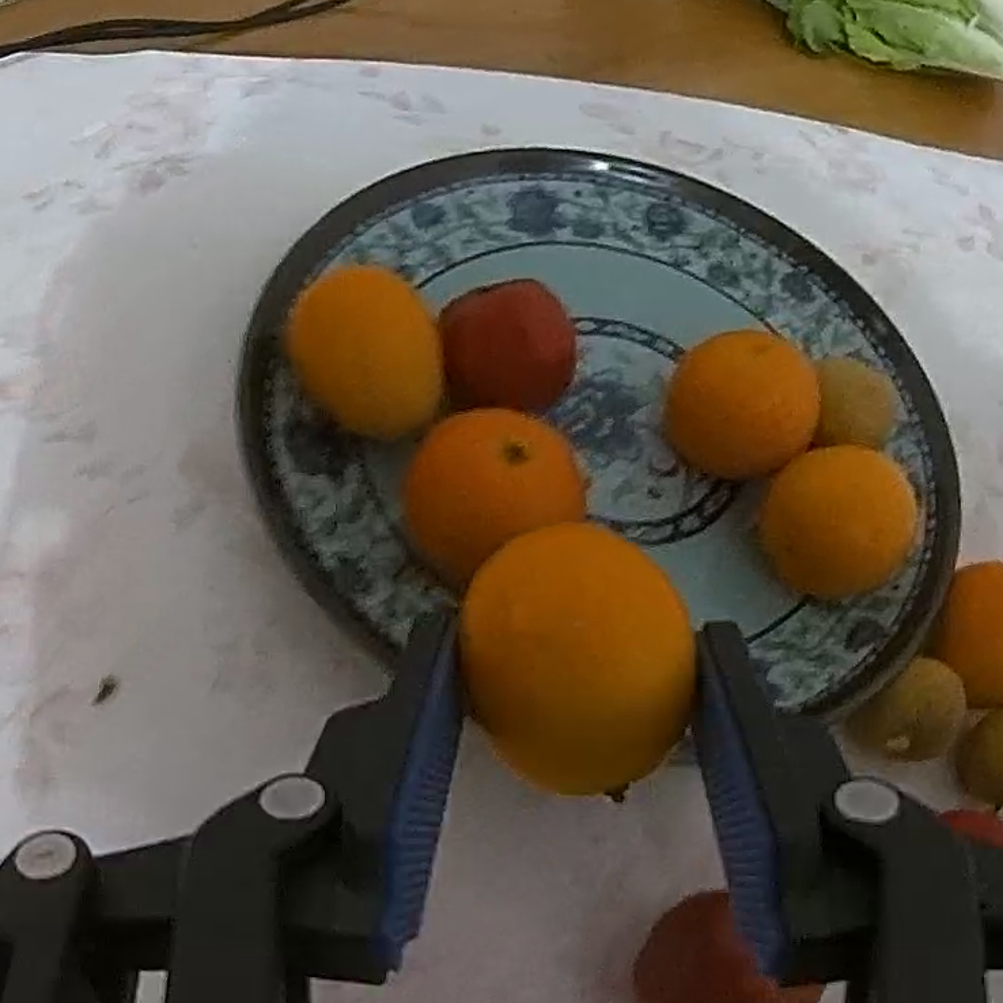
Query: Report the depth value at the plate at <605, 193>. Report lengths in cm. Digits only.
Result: 24.3
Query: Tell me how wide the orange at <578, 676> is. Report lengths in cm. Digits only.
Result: 3.1
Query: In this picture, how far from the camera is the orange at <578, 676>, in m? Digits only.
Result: 0.102
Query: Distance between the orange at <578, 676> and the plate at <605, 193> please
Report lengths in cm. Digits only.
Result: 17.4
